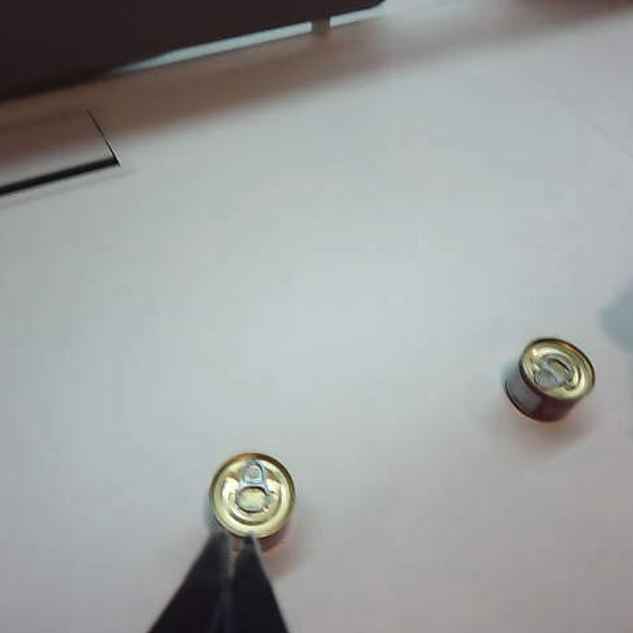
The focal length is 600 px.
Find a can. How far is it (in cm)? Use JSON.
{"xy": [551, 376], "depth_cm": 44.8}
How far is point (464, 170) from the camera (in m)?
0.64
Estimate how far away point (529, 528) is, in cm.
41.7
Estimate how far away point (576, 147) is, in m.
0.68
